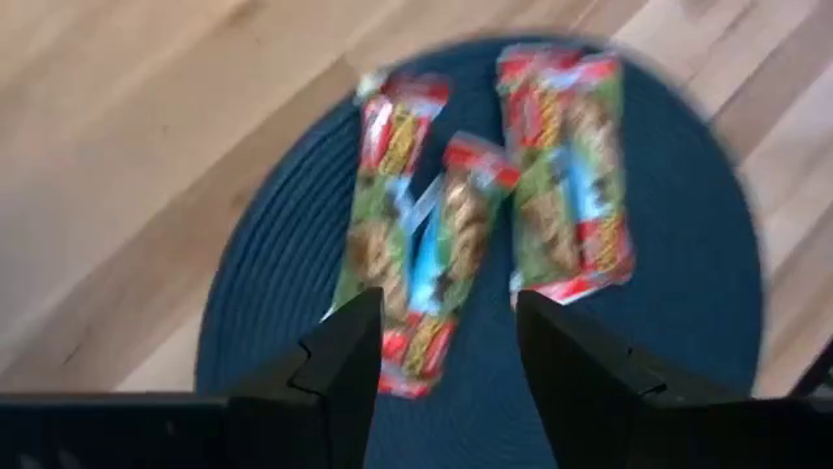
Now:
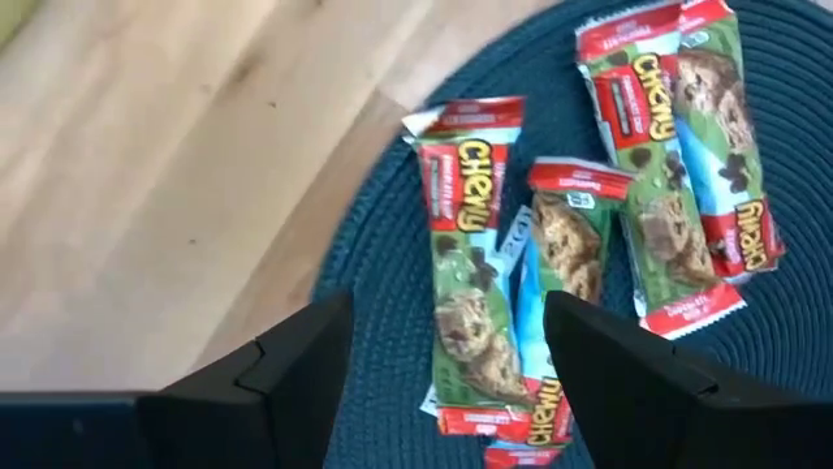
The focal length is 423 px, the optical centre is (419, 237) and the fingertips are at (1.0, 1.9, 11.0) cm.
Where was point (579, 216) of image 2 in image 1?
[476, 188]
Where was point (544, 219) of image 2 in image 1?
[449, 184]
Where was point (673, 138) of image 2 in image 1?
[556, 150]
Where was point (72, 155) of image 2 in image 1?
[84, 35]
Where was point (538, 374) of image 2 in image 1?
[420, 310]
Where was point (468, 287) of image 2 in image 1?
[377, 220]
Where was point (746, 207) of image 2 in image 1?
[605, 220]
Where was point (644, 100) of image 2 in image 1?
[540, 117]
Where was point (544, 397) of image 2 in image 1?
[421, 331]
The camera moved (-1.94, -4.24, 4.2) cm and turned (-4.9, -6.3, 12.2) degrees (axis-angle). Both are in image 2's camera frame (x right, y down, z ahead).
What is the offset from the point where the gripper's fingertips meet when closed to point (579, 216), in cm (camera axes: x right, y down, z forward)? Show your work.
Same point in image 1: (476, 188)
Lens distortion: small
Corrected for the turn = (476, 188) rotated by (4.9, 6.3, -12.2) degrees = (509, 133)
Shift in y = 133 - 216 = -83 px
Pixels from centre = 133 - 237 = -104 px
Depth = (focal length * move down - pixels from centre * move ahead) / shift = (423 * (-4.24) - (-104) * 4.2) / (-83) = (-1793.52 - (-436.8)) / (-83) = -1356.72 / (-83) = 16.3 cm
Right of the camera = (x - centre x) * depth / focal length = (579 - 419) * 16.3 / 423 = 6.2 cm
Down from the camera = (y - centre y) * depth / focal length = (216 - 237) * 16.3 / 423 = -0.8 cm
From the fingertips = (right, down, depth) - fingertips = (6.2, -0.8, 16.3) - (1.0, 1.9, 11.0) = (5.2, -2.7, 5.3) cm
Between the fingers? no
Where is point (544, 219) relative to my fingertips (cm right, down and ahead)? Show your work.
Same point in image 1: (449, 184)
Lens distortion: small
Corrected for the turn = (449, 184) rotated by (4.9, 6.3, -12.2) degrees = (481, 136)
Shift in y = 136 - 219 = -83 px
Pixels from centre = 136 - 237 = -101 px
Depth = (focal length * move down - pixels from centre * move ahead) / shift = (423 * (-4.24) - (-101) * 4.2) / (-83) = (-1793.52 - (-424.2)) / (-83) = -1369.32 / (-83) = 16.5 cm
Right of the camera = (x - centre x) * depth / focal length = (544 - 419) * 16.5 / 423 = 4.9 cm
Down from the camera = (y - centre y) * depth / focal length = (219 - 237) * 16.5 / 423 = -0.7 cm
From the fingertips = (right, down, depth) - fingertips = (4.9, -0.7, 16.5) - (1.0, 1.9, 11.0) = (3.9, -2.6, 5.5) cm
Between the fingers? no
